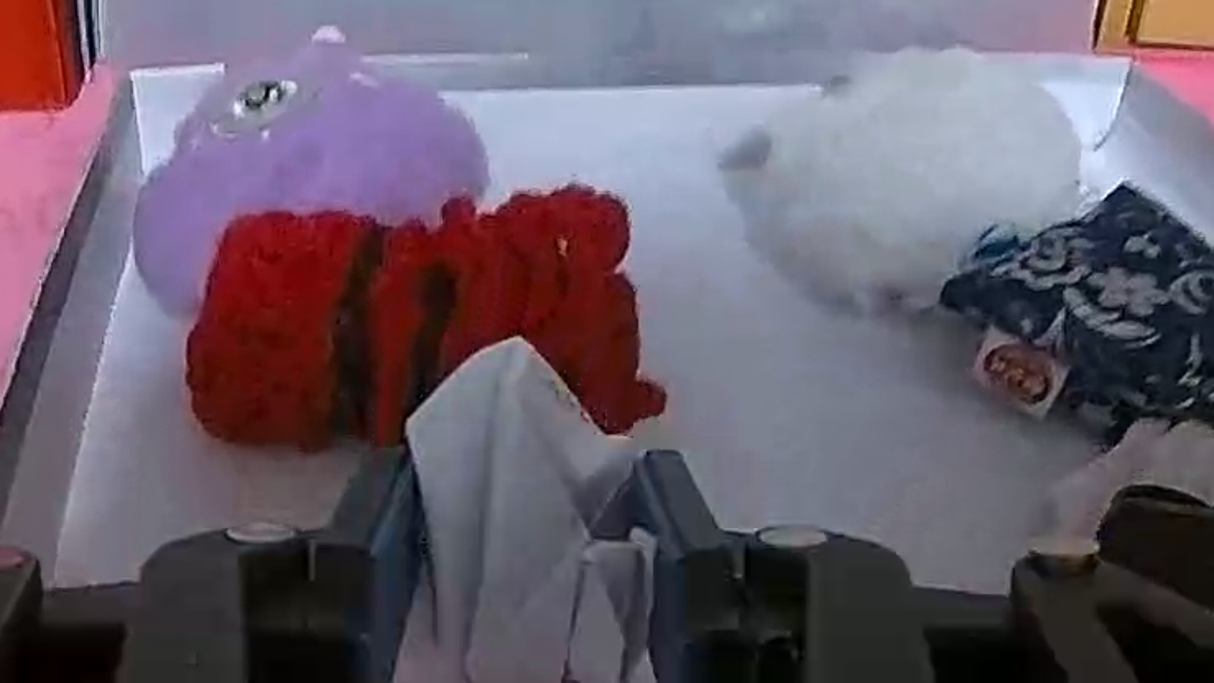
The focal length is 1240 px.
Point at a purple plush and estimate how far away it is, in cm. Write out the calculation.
Position in the image: (306, 163)
Edges: (133, 219), (443, 95)
Span in the image = √((443 - 133)² + (219 - 95)²) = 334 px
True span ≈ 7.6 cm
Depth = focal length × true span / span in the image = 1240 × 7.6 / 334 = 28.2 cm
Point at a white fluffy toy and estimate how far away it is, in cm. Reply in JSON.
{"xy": [907, 173], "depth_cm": 28.3}
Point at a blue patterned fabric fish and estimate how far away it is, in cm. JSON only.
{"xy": [1162, 320], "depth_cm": 23.3}
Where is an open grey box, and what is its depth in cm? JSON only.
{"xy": [857, 478], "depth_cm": 23.6}
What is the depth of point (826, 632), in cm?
8.7
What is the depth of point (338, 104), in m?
0.273
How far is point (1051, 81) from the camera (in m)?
0.352
